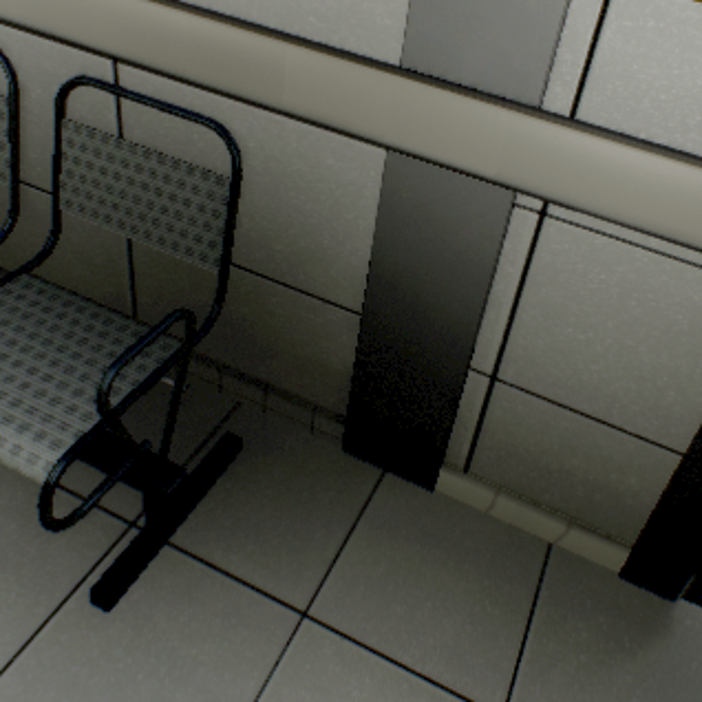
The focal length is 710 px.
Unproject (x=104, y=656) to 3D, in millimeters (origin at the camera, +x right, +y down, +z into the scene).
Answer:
(-524, 643, 1712)

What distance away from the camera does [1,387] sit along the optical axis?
1.61m

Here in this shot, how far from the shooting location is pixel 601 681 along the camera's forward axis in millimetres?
1757

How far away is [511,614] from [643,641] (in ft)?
1.10

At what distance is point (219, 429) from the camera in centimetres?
219

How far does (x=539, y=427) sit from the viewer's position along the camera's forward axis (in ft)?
5.94

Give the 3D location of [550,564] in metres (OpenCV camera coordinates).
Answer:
(0.54, 0.55, 1.96)

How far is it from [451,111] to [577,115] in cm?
25

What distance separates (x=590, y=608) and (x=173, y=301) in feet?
4.69

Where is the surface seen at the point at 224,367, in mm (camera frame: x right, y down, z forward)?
(-378, 32, 2233)

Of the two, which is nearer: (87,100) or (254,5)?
(254,5)

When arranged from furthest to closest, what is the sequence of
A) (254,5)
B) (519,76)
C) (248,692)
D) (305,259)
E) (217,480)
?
(217,480) → (305,259) → (248,692) → (254,5) → (519,76)

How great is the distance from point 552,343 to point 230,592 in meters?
0.98

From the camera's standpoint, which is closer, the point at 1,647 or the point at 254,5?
the point at 254,5

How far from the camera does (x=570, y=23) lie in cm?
119

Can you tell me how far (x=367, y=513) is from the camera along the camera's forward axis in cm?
203

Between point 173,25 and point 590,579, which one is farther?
point 590,579

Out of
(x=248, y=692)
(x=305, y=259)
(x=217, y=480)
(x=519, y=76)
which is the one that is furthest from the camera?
(x=217, y=480)

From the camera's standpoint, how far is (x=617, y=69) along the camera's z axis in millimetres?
1207

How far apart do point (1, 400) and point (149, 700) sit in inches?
27.7

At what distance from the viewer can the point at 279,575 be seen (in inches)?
74.0

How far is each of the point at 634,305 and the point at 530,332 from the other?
10.0 inches

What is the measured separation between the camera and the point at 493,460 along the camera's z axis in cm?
196
